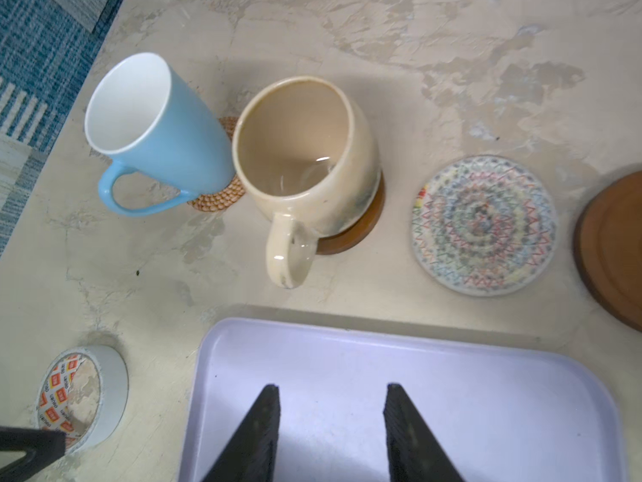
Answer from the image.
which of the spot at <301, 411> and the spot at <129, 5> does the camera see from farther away The spot at <129, 5>
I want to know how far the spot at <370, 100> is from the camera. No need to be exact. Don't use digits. Twenty-nine centimetres
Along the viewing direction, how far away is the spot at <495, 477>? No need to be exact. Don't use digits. Nineteen centimetres
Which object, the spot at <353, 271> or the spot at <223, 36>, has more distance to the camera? The spot at <223, 36>
